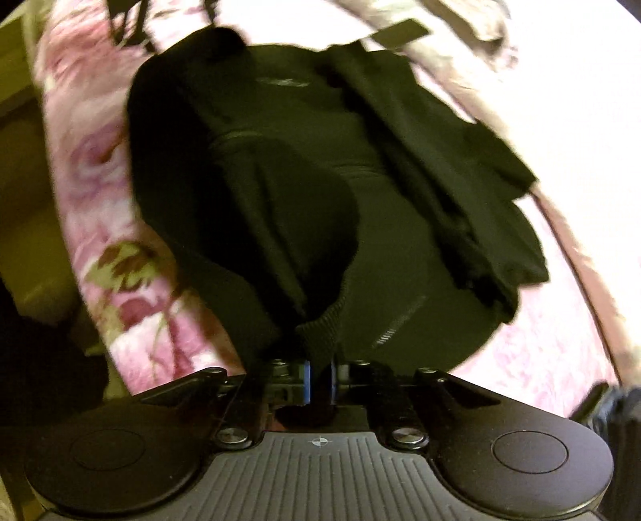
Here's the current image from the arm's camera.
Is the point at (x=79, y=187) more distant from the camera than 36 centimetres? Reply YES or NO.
NO
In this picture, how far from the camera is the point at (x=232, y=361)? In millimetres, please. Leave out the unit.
202
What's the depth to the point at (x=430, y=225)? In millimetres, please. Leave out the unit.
325
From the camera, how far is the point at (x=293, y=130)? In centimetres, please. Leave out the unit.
29
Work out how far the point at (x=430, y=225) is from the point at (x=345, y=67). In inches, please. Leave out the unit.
11
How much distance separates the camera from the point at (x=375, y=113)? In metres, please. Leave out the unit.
0.35
